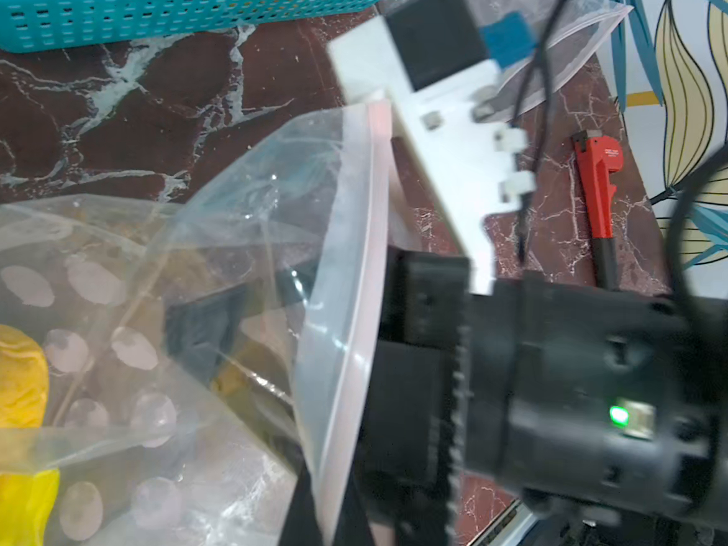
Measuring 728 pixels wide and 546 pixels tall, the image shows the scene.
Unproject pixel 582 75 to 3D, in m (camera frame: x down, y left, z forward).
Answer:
(-0.230, -0.267, 0.524)

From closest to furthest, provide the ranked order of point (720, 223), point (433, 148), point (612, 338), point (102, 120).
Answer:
point (612, 338)
point (433, 148)
point (102, 120)
point (720, 223)

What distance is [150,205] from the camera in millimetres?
258

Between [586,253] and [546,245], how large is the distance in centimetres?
6.3

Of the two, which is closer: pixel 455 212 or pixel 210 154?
pixel 455 212

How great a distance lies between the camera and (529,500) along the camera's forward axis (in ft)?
0.417

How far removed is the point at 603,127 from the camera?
1.753 feet

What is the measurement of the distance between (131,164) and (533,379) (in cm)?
25.7

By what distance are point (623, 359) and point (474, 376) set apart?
3.8 centimetres

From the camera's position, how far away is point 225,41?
293mm

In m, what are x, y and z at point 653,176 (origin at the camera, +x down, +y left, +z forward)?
(-0.124, -0.383, 0.589)

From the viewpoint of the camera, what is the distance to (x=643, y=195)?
0.563 meters

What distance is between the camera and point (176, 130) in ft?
0.887

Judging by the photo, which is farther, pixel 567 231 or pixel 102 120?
pixel 567 231

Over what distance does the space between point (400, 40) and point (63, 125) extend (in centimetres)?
22.5

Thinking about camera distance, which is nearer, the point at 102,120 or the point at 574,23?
the point at 102,120

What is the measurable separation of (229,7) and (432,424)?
0.266 m

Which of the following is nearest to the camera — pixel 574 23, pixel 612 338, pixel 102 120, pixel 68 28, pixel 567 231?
pixel 612 338

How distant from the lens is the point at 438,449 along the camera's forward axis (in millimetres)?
102

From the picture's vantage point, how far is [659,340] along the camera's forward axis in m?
0.119

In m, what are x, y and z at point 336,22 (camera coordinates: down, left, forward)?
(-0.204, 0.025, 0.345)

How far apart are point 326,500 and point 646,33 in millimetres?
652

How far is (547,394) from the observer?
11.5 cm
